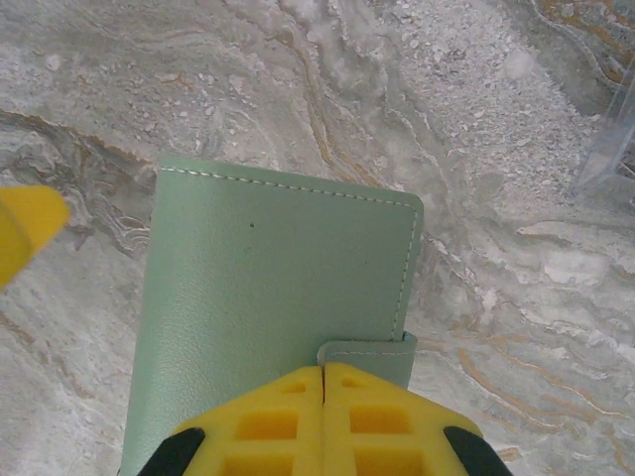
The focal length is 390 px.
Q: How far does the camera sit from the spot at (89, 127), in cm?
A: 23 cm
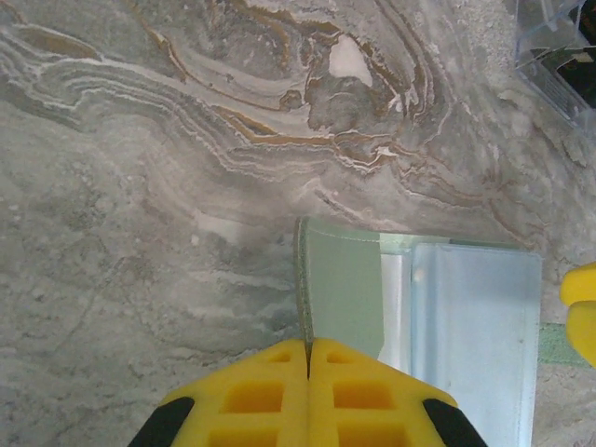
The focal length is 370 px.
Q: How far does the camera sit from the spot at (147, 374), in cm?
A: 9 cm
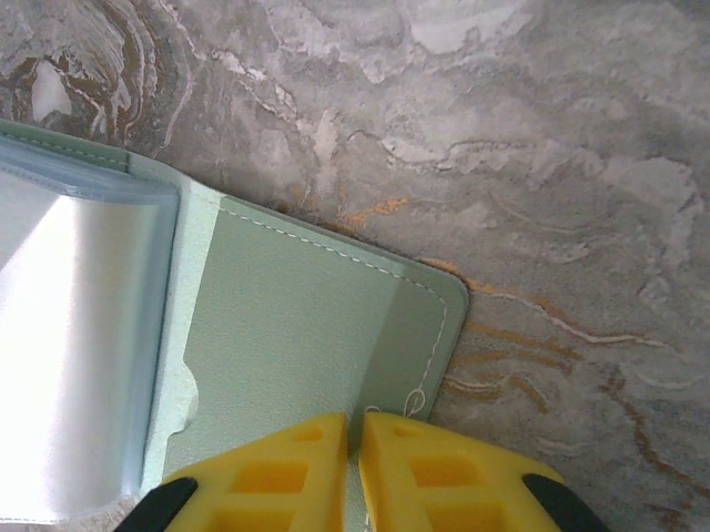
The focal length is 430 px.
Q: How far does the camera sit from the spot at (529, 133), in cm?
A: 7 cm
